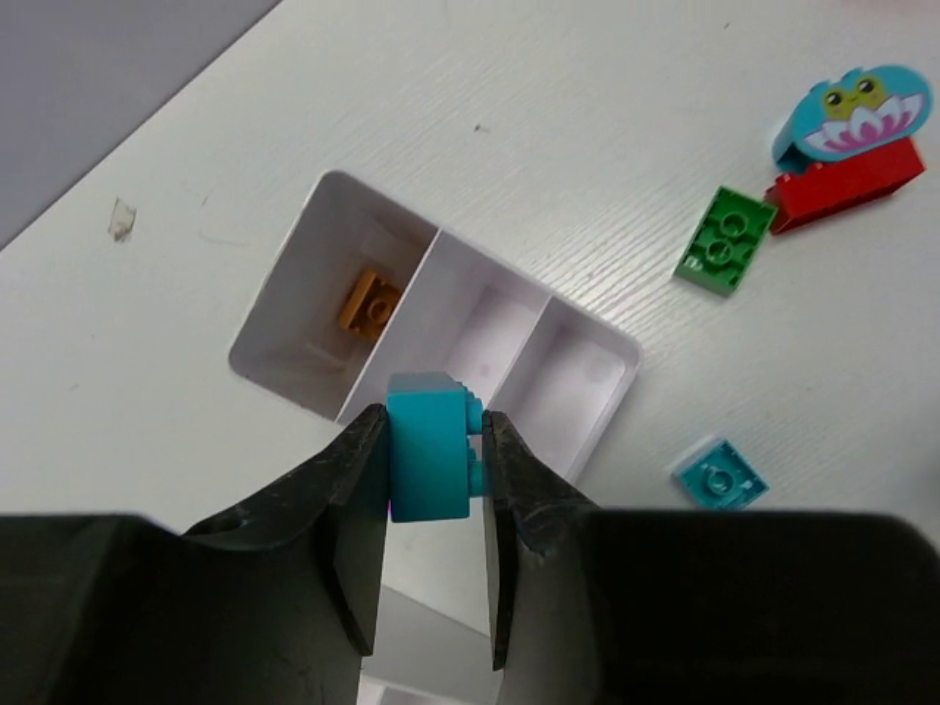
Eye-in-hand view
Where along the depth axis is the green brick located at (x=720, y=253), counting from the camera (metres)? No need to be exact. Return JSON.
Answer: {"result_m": 0.31}
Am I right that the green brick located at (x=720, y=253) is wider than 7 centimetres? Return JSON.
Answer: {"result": false}
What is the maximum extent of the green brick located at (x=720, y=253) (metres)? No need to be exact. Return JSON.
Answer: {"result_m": 0.05}
